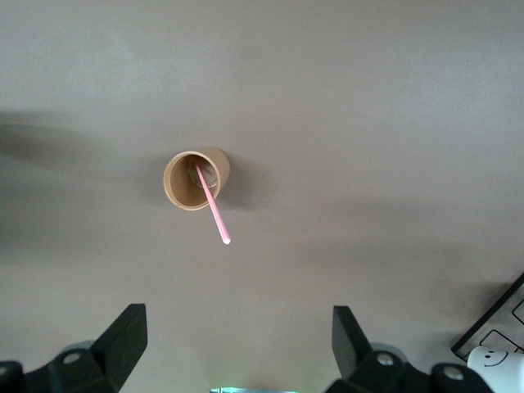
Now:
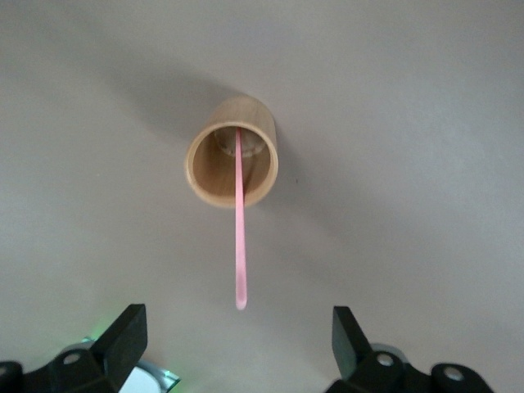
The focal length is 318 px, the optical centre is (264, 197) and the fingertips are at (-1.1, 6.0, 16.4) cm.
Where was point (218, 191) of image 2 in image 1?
[200, 202]
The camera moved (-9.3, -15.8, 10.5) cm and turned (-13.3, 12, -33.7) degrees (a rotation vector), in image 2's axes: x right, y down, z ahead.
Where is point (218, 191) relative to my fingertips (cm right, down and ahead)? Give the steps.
Same point in image 1: (200, 202)
Lens distortion: small
With the camera's turn undone = (200, 202) rotated by (13.3, -12, 33.7) degrees = (158, 68)
Parallax in y = 68 - 191 = -123 px
Pixels from centre = 68 - 197 = -129 px
Depth = (focal length · move down - pixels from centre · move ahead) / parallax = (318 · (-15.8) - (-129) · 10.5) / (-123) = (-5024.4 - (-1354.5)) / (-123) = -3669.9 / (-123) = 29.8 cm
Right of the camera = (x - centre x) · depth / focal length = (218 - 264) · 29.8 / 318 = -4.3 cm
Down from the camera = (y - centre y) · depth / focal length = (191 - 197) · 29.8 / 318 = -0.6 cm
Offset = (right, down, depth) - fingertips = (-4.3, -0.6, 29.8) - (-1.1, 6.0, 16.4) = (-3.2, -6.6, 13.4) cm
Between the fingers? no
